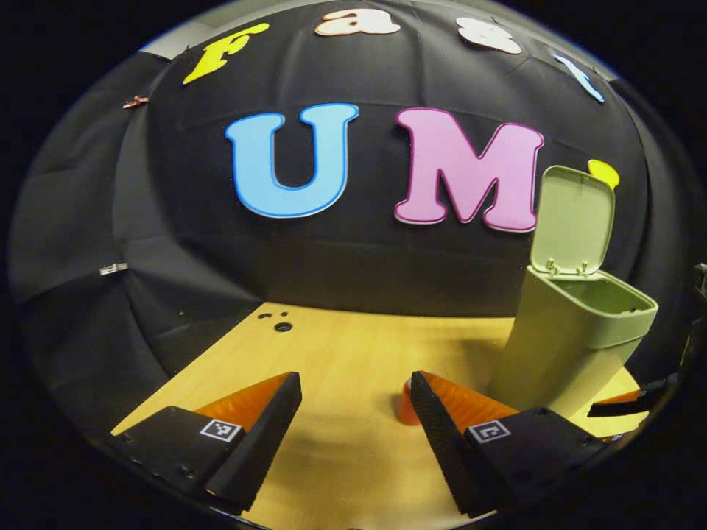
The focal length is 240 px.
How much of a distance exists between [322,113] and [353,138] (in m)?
0.11

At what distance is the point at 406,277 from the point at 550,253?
1.172 ft

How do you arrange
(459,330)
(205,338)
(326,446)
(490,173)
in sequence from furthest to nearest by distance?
(205,338) → (459,330) → (490,173) → (326,446)

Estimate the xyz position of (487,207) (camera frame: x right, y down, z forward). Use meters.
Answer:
(0.307, -0.153, 0.466)

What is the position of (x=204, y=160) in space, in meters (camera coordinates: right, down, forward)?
(-0.414, -0.335, 0.499)

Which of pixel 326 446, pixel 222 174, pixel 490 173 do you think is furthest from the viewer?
pixel 222 174

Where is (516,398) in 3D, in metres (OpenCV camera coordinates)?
(0.254, 0.233, 0.242)

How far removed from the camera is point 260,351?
1.685 ft

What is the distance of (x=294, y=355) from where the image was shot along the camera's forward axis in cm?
50.7

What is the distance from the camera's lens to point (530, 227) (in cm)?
45.5

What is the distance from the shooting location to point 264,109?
1.440 ft

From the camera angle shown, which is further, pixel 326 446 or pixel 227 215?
pixel 227 215

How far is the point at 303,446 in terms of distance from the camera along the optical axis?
0.861ft

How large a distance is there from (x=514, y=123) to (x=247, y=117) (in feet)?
2.17

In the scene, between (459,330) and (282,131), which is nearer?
(282,131)

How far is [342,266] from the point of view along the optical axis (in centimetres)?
59.3

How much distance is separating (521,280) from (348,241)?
49.4cm

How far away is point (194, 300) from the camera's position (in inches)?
25.43

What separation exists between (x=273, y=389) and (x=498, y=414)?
5.02 inches

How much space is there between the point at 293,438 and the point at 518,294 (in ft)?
2.24

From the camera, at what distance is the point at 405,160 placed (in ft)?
1.51

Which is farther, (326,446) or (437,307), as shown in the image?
(437,307)

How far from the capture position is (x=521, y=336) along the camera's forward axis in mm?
282
